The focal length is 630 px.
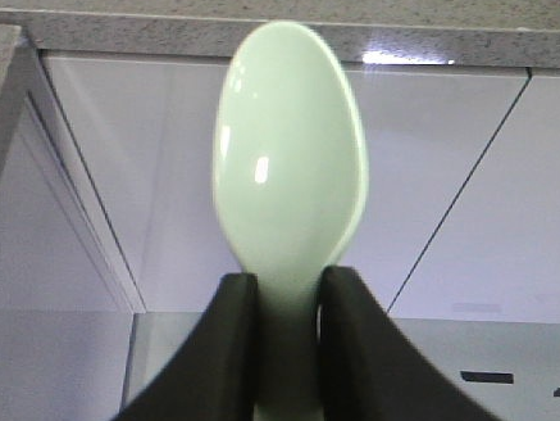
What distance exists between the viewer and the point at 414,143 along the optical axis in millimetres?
602

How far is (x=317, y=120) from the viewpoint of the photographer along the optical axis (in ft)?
0.411

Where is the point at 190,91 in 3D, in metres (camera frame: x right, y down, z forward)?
(-0.076, -0.101, 0.531)

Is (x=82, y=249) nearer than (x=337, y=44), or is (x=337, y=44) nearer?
(x=337, y=44)

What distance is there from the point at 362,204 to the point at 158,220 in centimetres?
65.8

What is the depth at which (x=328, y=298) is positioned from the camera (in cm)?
10.6

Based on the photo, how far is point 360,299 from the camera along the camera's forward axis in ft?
0.340

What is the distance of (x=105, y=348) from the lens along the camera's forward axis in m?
0.869

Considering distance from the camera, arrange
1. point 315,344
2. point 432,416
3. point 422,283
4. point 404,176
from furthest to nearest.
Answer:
point 422,283 > point 404,176 > point 315,344 > point 432,416

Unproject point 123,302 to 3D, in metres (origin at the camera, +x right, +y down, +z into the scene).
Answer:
(-0.240, 0.139, 0.990)

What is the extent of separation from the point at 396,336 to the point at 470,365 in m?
1.189

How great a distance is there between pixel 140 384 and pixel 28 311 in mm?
578

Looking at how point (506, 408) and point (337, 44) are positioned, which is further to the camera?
point (506, 408)

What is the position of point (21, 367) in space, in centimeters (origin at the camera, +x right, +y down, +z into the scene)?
(-21.9, 13.2, 55.4)

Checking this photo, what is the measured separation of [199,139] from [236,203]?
1.572 ft

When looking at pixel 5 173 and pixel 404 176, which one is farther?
pixel 404 176

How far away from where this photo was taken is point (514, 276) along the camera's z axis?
910mm

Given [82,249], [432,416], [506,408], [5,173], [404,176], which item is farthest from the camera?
[506,408]

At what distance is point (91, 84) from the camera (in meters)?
0.528

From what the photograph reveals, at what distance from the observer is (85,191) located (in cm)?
70.2

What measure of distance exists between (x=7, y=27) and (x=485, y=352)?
3.423ft

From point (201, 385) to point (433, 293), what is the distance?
37.07 inches

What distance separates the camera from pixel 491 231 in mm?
783
